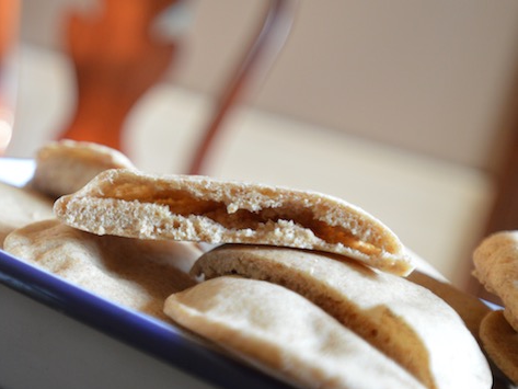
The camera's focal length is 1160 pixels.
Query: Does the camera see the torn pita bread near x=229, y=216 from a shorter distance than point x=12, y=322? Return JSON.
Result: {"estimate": false}
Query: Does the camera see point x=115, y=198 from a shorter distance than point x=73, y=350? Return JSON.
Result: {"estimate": false}
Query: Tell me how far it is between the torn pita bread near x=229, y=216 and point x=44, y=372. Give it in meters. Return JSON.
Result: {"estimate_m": 0.107}
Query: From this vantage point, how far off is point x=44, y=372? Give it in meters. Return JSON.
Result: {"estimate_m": 0.392}
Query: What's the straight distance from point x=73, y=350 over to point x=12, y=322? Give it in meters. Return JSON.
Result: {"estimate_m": 0.026}
